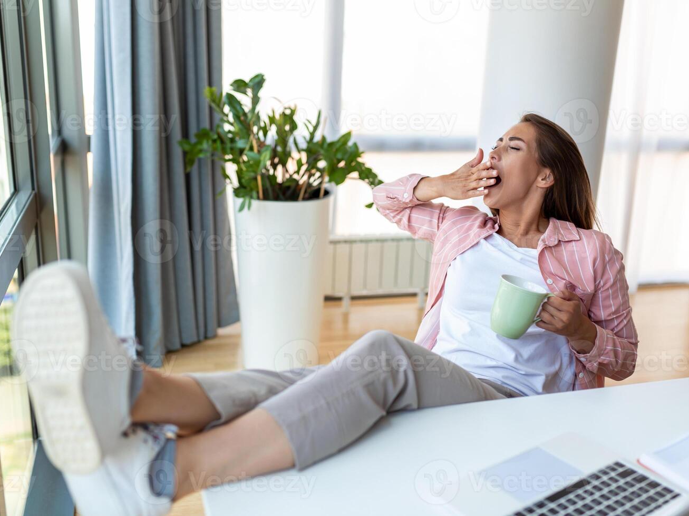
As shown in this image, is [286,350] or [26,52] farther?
[286,350]

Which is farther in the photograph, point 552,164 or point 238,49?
point 238,49

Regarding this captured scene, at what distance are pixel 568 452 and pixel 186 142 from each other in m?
1.89

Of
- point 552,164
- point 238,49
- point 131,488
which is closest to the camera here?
point 131,488

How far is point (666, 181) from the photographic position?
150 inches

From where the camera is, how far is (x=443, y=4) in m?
3.27

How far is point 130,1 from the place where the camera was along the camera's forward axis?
2.36m

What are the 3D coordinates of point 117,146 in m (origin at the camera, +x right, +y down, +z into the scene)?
(-0.81, -0.40, 2.46)

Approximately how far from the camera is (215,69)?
9.05 ft

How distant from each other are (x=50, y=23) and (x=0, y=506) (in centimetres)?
160

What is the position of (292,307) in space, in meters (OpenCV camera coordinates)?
(-0.19, 0.18, 2.58)

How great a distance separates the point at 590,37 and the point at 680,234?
2150 millimetres

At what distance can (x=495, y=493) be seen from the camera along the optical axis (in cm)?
95

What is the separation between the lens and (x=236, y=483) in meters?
0.96

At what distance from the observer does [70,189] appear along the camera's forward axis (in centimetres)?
245

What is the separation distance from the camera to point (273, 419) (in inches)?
40.2

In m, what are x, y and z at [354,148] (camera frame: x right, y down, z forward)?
(0.04, -0.40, 2.49)

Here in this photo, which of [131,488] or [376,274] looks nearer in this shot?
[131,488]

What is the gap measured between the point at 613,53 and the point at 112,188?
5.90ft

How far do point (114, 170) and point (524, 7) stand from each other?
4.96 ft

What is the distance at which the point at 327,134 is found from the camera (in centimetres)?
329

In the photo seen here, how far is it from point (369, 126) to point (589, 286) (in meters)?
1.96

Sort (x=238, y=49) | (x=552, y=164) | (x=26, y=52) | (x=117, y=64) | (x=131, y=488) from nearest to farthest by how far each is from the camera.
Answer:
(x=131, y=488)
(x=552, y=164)
(x=26, y=52)
(x=117, y=64)
(x=238, y=49)
